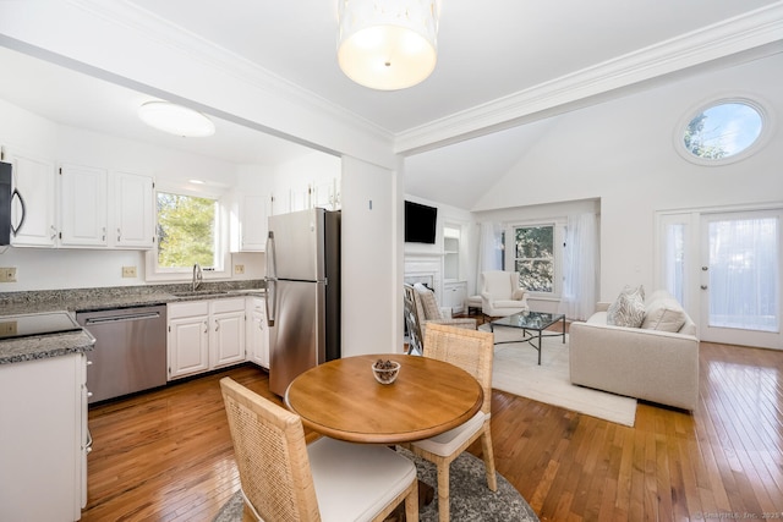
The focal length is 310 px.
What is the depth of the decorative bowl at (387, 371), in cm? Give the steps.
Edges: (371, 368), (400, 368)
True size ~ 13.4 cm
Size in the image = 400 - 371 = 29 px
Distance from the camera = focal length * true size / size in the image = 310 * 13.4 / 29 = 143.2 cm
